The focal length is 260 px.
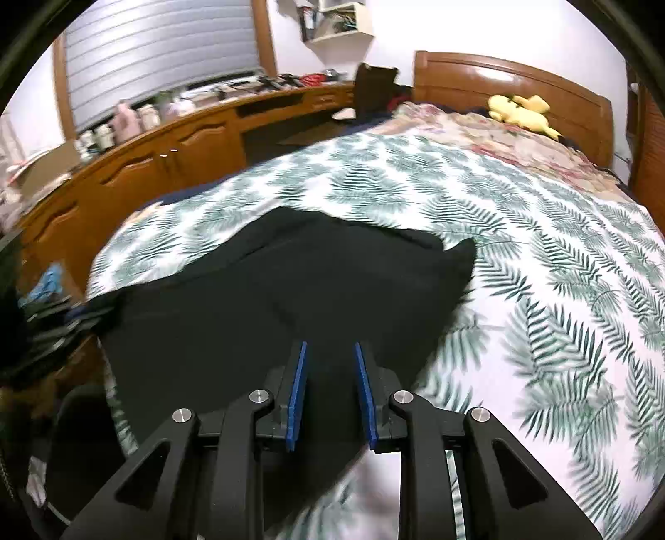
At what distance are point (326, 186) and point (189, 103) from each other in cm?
92.4

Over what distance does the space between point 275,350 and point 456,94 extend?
175.4 cm

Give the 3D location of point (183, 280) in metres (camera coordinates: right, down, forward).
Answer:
(-0.129, -0.006, 0.197)

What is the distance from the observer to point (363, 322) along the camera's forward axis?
0.490 feet

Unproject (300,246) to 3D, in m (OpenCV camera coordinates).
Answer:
(-0.027, -0.032, 0.207)

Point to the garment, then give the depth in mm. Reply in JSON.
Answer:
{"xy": [258, 299], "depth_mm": 166}

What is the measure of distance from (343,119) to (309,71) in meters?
0.747

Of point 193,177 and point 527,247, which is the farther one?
point 193,177

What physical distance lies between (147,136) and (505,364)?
3.766 feet

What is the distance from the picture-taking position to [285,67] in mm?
1333

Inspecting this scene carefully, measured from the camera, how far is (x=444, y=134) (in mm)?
836

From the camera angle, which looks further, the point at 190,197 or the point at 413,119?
the point at 413,119

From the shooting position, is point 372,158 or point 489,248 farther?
point 372,158

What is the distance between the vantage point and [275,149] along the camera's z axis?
1.237 m

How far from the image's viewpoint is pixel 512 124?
93.6 centimetres

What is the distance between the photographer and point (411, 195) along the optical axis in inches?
16.32

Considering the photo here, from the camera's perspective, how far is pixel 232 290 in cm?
17.4

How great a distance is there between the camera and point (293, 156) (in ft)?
2.162
